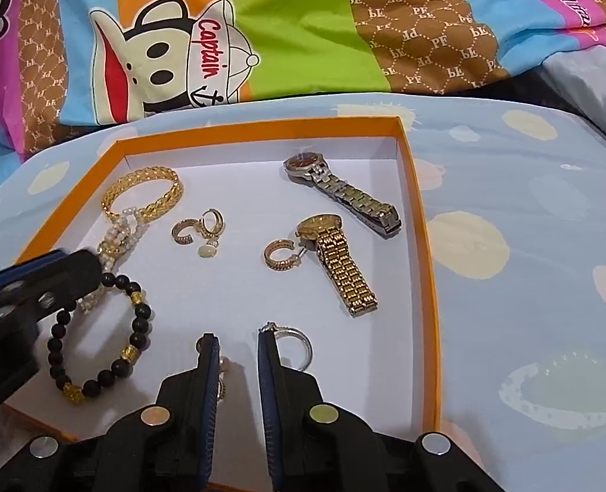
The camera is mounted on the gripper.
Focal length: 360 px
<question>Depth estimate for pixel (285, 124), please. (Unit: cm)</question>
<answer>~22.7 centimeters</answer>
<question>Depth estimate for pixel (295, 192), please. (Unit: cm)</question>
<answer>~21.8 centimeters</answer>
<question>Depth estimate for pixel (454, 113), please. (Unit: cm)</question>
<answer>~27.5 centimeters</answer>
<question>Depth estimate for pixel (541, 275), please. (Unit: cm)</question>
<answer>~15.3 centimeters</answer>
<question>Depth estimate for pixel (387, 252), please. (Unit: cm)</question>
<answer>~17.6 centimeters</answer>
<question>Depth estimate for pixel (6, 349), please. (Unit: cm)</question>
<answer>~6.7 centimeters</answer>
